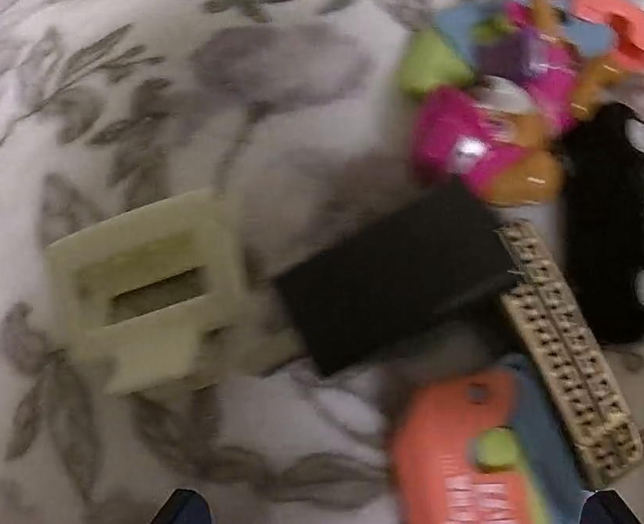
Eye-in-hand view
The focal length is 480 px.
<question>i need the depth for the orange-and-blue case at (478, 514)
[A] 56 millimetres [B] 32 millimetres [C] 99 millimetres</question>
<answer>[C] 99 millimetres</answer>
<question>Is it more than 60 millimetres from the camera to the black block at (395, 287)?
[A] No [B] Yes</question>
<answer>[B] Yes</answer>
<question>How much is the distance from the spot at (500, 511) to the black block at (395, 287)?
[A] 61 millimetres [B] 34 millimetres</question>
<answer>[A] 61 millimetres</answer>
